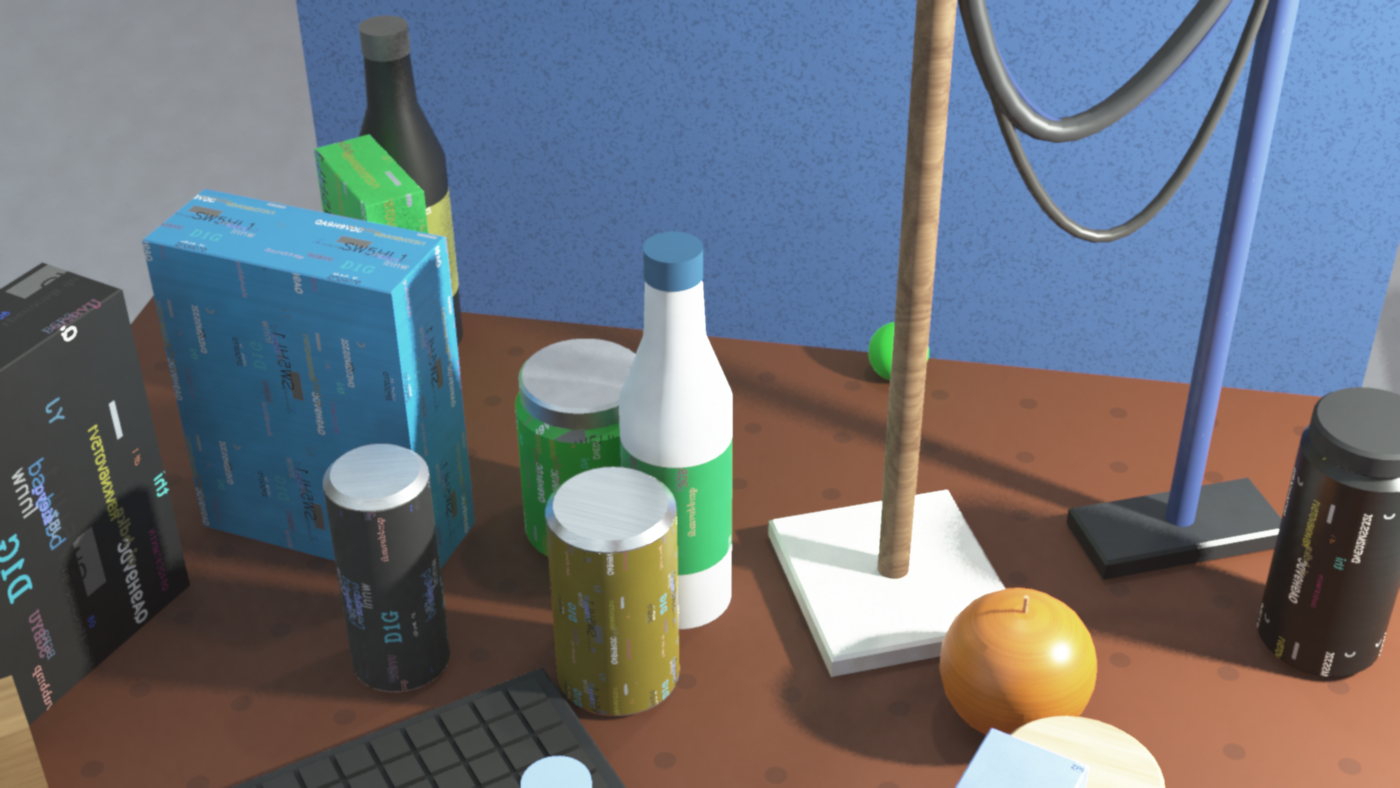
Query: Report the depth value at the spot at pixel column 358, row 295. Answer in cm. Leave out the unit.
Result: 93.1
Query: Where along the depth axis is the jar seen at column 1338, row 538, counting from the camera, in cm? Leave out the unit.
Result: 91.7
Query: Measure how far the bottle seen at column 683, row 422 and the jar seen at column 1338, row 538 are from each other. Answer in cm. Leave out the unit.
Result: 33.8
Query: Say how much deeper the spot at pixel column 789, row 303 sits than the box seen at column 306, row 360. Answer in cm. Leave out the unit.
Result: 63.8
